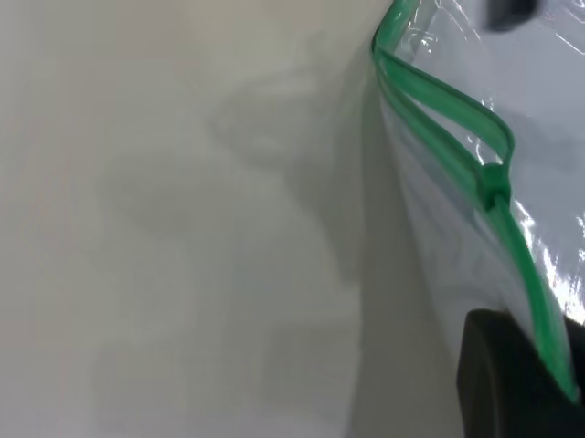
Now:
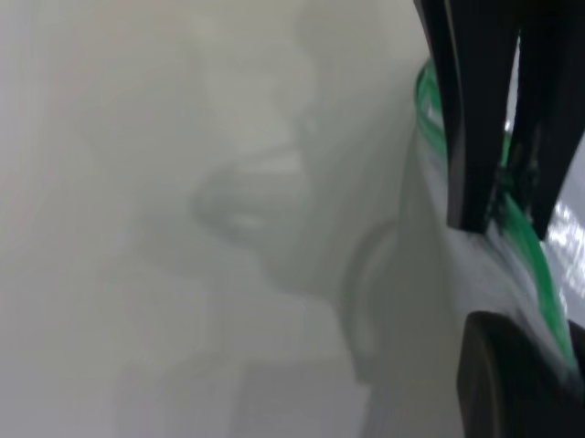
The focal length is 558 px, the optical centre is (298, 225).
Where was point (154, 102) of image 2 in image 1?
[104, 23]
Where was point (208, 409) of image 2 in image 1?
[163, 338]
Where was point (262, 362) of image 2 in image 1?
[220, 292]
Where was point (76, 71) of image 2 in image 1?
out of view
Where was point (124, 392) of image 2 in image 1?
[74, 322]
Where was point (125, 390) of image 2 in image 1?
[75, 320]
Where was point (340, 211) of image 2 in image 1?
[302, 140]
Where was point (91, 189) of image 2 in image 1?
[35, 114]
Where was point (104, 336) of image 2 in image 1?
[52, 266]
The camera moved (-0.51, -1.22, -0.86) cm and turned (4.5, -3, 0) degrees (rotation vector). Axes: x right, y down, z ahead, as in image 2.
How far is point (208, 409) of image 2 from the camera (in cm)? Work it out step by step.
In image 1: (163, 338)
Lens distortion: small
Corrected for the turn = (163, 338) rotated by (-4.5, 3, 0) degrees = (191, 383)
Disparity in y = 383 - 409 = -26 px
Pixels from centre = 383 - 225 = 158 px
Depth = (focal length · move down - pixels from centre · move ahead) / disparity = (558 · (-1.22) - 158 · (-0.86)) / (-26) = (-680.76 - (-135.88)) / (-26) = -544.88 / (-26) = 21.0 cm
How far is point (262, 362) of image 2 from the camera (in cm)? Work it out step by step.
In image 1: (220, 292)
Lens distortion: small
Corrected for the turn = (220, 292) rotated by (-4.5, 3, 0) degrees = (249, 336)
Disparity in y = 336 - 362 = -26 px
Pixels from centre = 336 - 225 = 111 px
Depth = (focal length · move down - pixels from centre · move ahead) / disparity = (558 · (-1.22) - 111 · (-0.86)) / (-26) = (-680.76 - (-95.46)) / (-26) = -585.3 / (-26) = 22.5 cm
